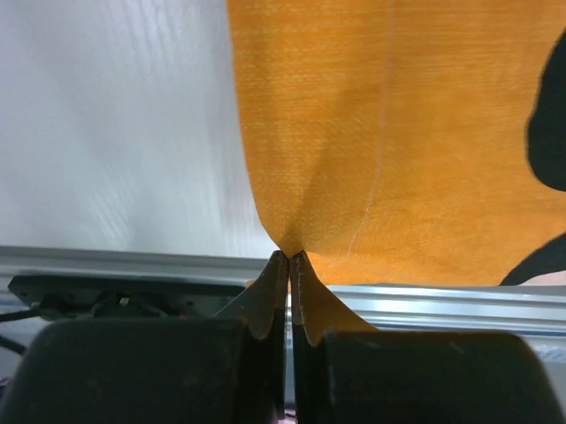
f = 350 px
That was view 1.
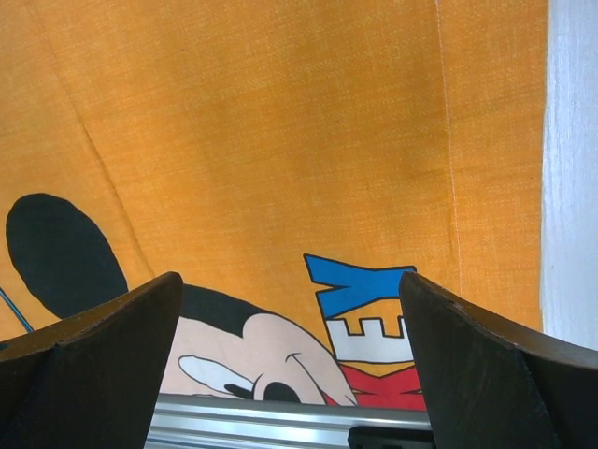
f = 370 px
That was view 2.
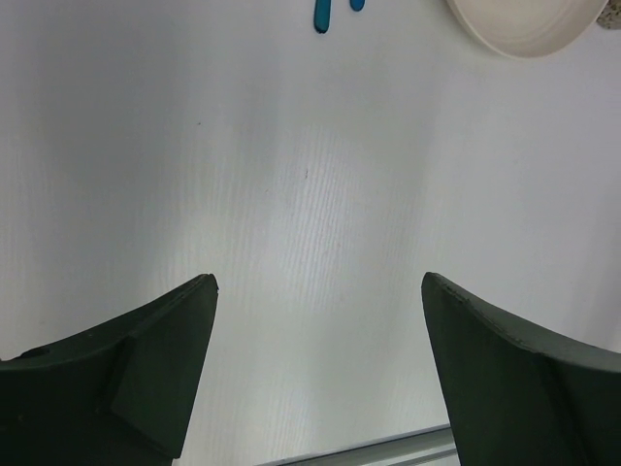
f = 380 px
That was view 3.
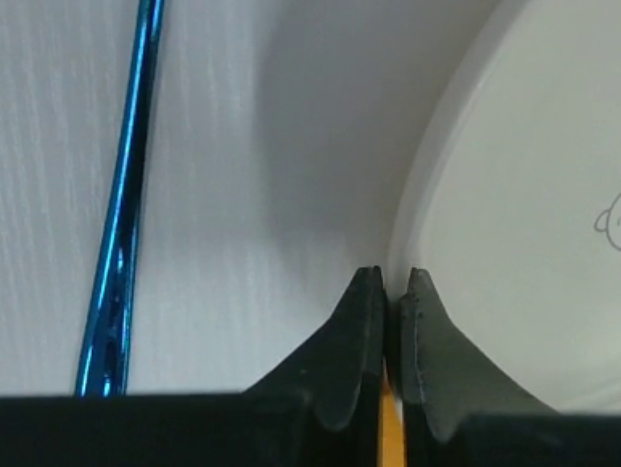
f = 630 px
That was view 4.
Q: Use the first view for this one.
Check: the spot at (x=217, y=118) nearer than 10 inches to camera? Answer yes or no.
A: yes
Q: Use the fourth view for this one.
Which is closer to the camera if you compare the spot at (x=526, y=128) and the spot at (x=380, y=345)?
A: the spot at (x=380, y=345)
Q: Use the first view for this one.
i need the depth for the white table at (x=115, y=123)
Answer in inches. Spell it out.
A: seven inches
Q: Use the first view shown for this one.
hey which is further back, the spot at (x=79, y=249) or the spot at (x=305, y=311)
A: the spot at (x=79, y=249)
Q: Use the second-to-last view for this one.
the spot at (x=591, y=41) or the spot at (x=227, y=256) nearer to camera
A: the spot at (x=227, y=256)
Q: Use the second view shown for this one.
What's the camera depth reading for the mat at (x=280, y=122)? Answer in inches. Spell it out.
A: nine inches
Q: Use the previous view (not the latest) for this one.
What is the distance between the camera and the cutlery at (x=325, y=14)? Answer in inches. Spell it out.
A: ten inches
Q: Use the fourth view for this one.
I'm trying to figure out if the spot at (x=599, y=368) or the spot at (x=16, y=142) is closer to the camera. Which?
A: the spot at (x=16, y=142)
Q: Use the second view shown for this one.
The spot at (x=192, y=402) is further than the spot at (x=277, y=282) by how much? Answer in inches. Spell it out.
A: four inches
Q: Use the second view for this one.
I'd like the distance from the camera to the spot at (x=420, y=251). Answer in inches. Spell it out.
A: nine inches
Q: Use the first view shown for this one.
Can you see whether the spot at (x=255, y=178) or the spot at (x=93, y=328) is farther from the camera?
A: the spot at (x=255, y=178)
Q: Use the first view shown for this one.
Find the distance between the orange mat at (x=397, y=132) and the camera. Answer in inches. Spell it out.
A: six inches
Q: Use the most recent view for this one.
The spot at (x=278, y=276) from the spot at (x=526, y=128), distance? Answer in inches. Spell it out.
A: three inches
